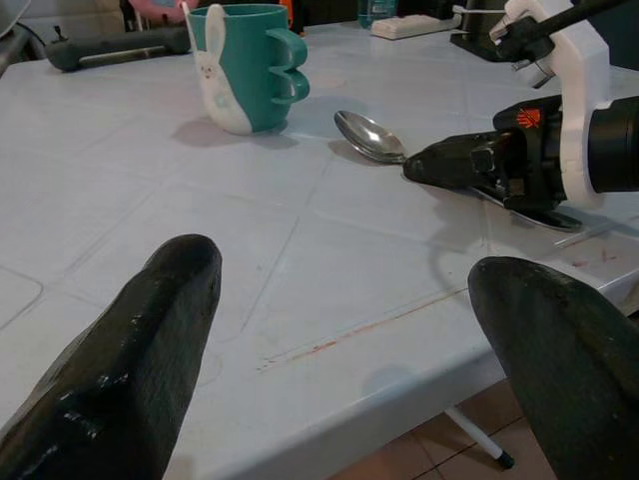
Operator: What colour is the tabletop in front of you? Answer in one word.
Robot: White
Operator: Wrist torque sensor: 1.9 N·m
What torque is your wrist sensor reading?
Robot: 1.9 N·m
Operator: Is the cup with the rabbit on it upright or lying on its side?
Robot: It is standing upright.
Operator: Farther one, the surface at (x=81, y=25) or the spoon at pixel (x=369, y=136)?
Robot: The surface at (x=81, y=25)
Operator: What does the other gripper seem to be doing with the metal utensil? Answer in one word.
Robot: Grasping
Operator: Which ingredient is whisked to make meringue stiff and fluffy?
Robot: Egg whites
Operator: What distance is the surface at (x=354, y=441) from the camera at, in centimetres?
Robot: 16.6 cm
